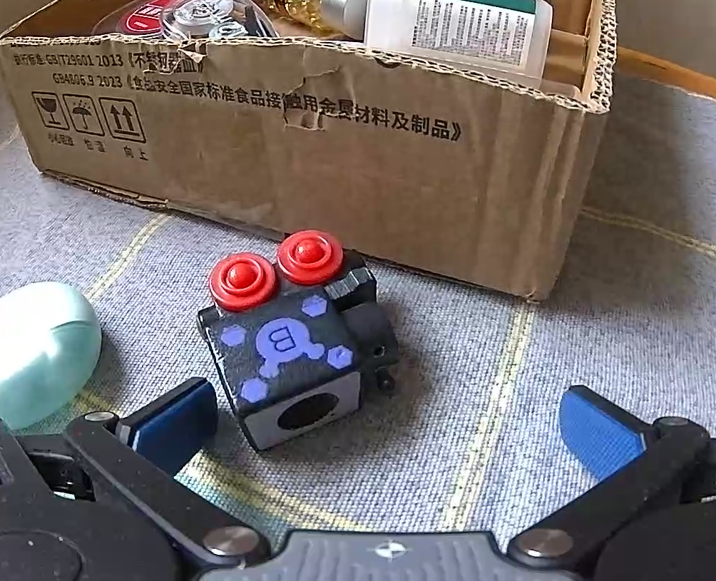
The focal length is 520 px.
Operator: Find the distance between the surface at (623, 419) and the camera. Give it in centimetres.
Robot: 10.4 centimetres.
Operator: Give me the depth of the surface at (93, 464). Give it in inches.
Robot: 3.0 inches.
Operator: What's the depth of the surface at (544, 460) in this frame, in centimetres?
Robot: 14.3 centimetres.
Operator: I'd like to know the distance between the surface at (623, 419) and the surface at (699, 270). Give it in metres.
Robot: 0.124 metres.
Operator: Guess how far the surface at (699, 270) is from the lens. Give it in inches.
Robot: 7.4 inches.
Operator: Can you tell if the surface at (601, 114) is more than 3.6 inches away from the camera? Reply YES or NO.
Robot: YES.
